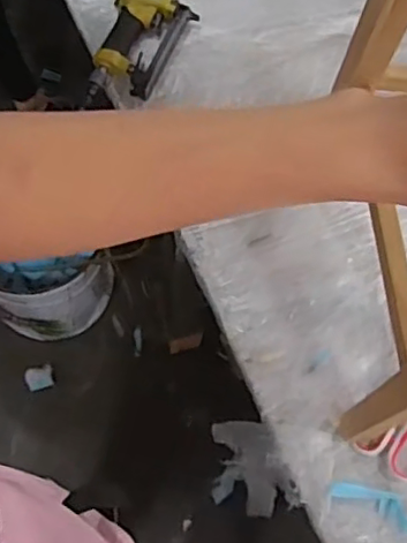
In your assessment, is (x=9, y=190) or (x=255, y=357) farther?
(x=255, y=357)

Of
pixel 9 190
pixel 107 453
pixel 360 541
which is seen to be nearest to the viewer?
pixel 9 190

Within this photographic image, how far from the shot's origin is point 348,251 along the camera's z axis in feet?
3.064

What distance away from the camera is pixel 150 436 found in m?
1.409

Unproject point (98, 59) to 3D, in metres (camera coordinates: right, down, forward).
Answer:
(-0.163, -0.330, 1.018)

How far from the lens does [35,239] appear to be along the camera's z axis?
1.011 ft

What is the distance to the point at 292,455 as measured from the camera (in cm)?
84.6

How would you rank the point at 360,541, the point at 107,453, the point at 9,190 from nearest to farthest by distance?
the point at 9,190
the point at 360,541
the point at 107,453

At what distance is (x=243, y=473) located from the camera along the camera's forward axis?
4.490 ft

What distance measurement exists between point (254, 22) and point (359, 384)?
1.953ft

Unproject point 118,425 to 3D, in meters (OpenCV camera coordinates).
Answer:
(-0.177, 0.315, 1.424)

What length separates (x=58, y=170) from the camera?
29.0 centimetres

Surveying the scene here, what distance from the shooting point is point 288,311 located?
2.951 feet

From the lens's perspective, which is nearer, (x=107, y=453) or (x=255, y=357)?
(x=255, y=357)

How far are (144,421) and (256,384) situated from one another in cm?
60.0

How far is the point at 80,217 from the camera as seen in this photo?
11.82 inches

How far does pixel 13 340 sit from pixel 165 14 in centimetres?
75.9

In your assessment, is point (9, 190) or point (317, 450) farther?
point (317, 450)

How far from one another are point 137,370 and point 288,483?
26.35 inches

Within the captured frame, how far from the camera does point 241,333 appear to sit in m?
0.895

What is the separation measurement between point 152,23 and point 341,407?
2.103 ft

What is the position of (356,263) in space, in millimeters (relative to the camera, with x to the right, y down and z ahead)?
(209, -13, 927)

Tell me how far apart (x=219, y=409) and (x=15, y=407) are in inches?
16.37
